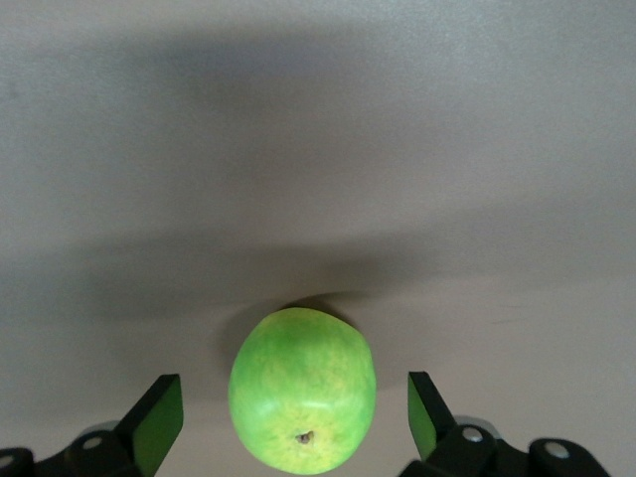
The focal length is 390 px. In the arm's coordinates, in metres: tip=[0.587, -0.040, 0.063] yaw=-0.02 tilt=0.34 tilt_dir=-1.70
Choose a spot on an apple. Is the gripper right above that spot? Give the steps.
Apple: pixel (303, 390)
Where the gripper would land: (299, 336)
Offset right in the picture ≈ 0.003 m
Offset up in the picture ≈ -0.012 m
Picture right, in the arm's axes = (cos(yaw), sin(yaw)) = (cos(-0.02), sin(-0.02)) = (1.000, -0.020)
Picture up, in the arm's axes = (-sin(yaw), cos(yaw)) = (0.020, 1.000)
Move = offset right × picture right + offset up × picture up = 0.003 × (1.000, -0.020) + (-0.012) × (0.020, 1.000) = (0.003, -0.012) m
Target = tip + move = (0.587, -0.040) + (0.003, -0.012) = (0.590, -0.052) m
Length of the move = √(0.003² + (-0.012)²) = 0.012 m
Lined up (within 0.02 m)? 0.012 < 0.02, so yes
